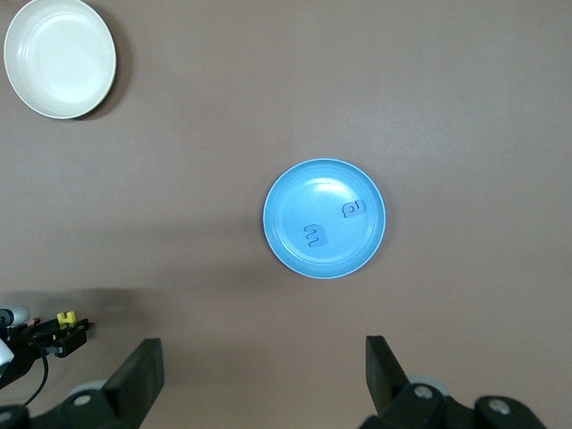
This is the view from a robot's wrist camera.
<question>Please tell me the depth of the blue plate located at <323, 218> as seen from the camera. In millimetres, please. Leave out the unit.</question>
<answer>578</answer>
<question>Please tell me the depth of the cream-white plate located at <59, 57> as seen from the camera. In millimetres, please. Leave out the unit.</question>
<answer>594</answer>
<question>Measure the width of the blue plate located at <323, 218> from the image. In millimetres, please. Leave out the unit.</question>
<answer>199</answer>
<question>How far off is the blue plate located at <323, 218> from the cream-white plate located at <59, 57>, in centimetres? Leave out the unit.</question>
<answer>53.5</answer>
